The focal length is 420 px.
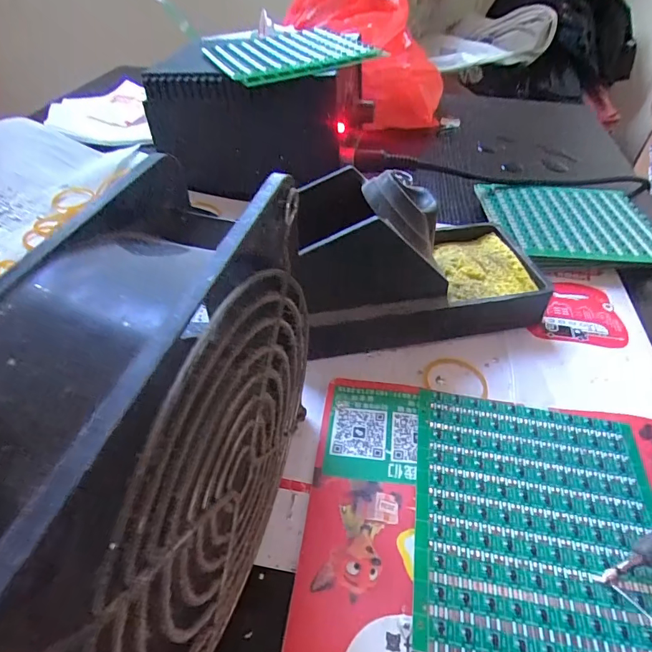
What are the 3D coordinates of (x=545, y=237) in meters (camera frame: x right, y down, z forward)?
(0.144, -0.058, 0.275)

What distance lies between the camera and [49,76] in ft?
2.01

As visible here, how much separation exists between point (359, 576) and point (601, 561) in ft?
0.29

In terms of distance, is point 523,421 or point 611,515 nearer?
point 611,515

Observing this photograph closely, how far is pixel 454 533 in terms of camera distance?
0.513 feet

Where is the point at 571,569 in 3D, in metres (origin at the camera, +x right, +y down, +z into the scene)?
(0.088, 0.087, 0.150)

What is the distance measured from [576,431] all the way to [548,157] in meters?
0.31

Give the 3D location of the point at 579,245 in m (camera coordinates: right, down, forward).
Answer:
(0.164, -0.052, 0.271)

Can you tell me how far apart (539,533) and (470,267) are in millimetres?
140

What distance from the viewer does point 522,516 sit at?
16.2 centimetres

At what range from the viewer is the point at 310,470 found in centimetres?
18.0

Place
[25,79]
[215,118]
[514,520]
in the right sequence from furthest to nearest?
[25,79] > [215,118] > [514,520]

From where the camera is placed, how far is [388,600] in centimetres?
14.3

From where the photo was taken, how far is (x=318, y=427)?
0.19 metres

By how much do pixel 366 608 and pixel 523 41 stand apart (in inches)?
52.83

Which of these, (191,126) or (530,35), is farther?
(530,35)

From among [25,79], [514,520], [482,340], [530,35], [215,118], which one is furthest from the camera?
[530,35]

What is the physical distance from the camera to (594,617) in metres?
0.14

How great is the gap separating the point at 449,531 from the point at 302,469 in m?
0.06

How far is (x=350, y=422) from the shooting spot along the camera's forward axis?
0.19 m

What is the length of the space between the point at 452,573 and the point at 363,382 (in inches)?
3.46

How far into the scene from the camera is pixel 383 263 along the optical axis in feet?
0.64

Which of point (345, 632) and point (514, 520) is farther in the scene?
point (514, 520)
